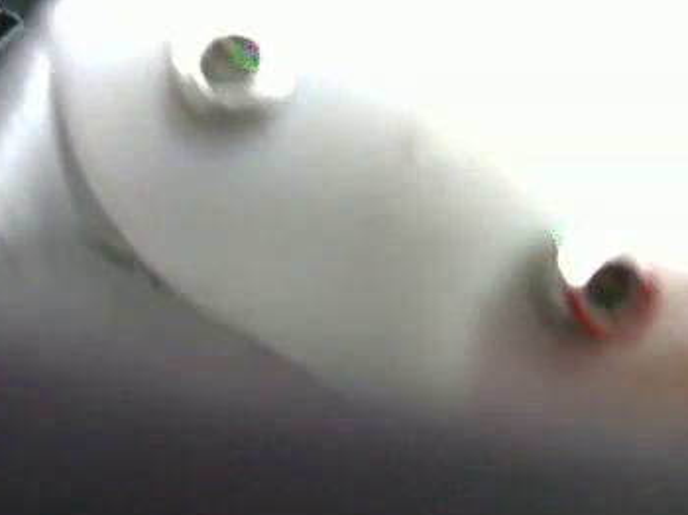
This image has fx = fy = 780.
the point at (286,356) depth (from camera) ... 0.038 meters
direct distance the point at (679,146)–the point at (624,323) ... 0.010 meters
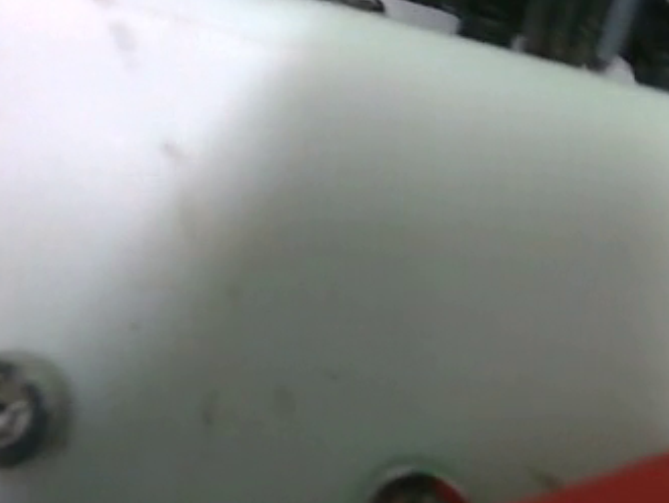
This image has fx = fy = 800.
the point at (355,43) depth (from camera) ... 0.040 meters
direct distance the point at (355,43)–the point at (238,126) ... 0.007 meters
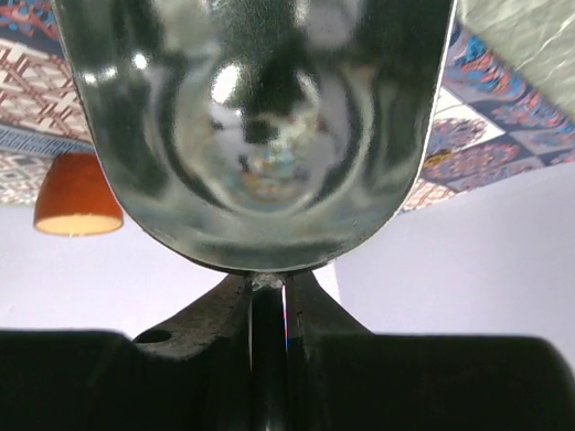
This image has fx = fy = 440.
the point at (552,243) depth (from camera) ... 0.581 meters
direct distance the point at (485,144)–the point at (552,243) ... 0.223 meters
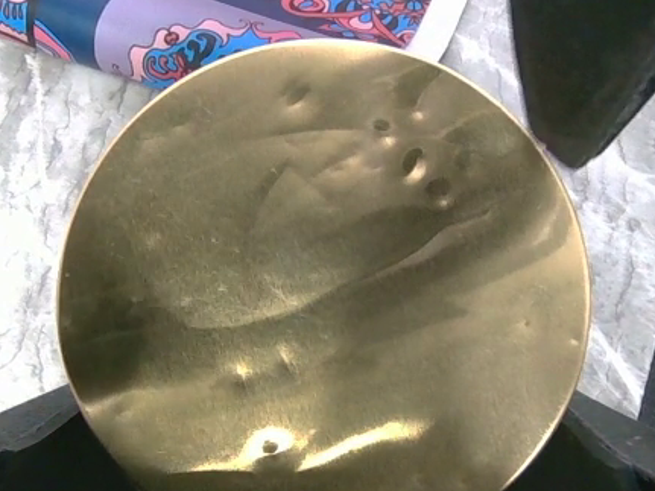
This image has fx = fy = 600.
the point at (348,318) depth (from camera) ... 0.087 meters
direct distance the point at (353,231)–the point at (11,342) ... 0.113 meters
